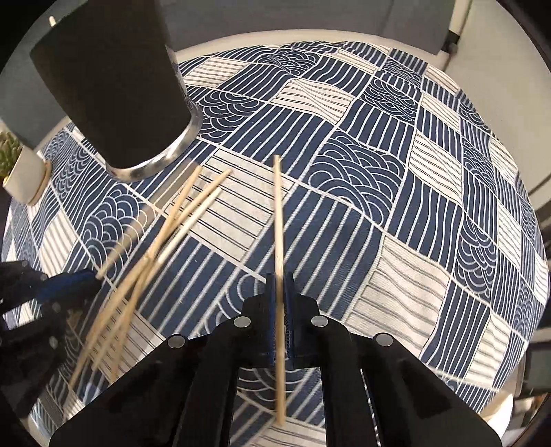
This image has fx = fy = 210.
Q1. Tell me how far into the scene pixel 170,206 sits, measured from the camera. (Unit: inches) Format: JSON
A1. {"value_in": 5.8}

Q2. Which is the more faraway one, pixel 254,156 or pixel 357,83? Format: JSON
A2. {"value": "pixel 357,83"}

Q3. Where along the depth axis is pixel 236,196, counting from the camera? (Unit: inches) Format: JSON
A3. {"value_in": 5.9}

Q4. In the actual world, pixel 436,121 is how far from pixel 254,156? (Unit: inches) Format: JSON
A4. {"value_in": 9.7}

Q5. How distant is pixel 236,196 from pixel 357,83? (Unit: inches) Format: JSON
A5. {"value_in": 8.6}

